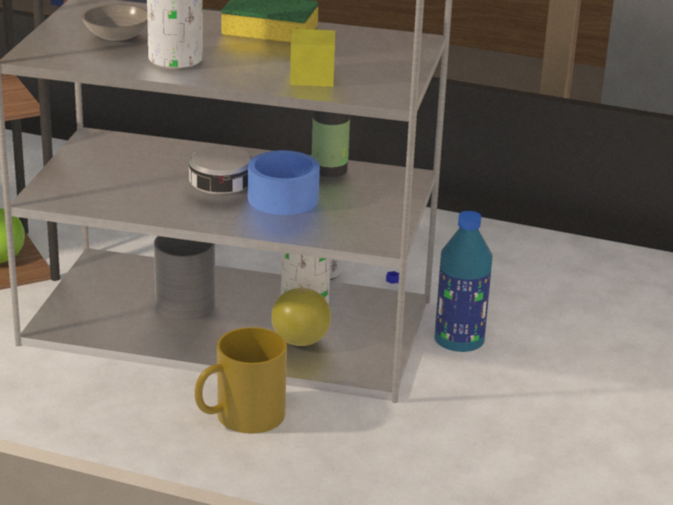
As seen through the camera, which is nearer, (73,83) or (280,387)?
(280,387)

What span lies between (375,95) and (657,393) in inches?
22.02

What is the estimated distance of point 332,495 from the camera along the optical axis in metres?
1.77

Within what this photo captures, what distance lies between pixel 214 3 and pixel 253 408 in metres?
3.54

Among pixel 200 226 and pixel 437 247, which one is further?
pixel 437 247

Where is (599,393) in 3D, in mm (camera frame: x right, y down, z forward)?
(343, 184, 1974)

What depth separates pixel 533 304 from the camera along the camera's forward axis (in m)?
2.17

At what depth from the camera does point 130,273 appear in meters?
2.18

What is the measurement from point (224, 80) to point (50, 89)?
913 millimetres

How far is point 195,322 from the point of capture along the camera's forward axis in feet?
6.80

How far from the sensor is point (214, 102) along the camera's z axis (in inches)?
100.33

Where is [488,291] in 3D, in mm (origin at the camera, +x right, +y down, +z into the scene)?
(204, 52, 2030)

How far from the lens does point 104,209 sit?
1932 mm

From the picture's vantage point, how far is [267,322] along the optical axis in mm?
2076

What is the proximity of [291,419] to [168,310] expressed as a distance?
0.28 metres

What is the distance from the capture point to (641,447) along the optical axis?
1873 mm
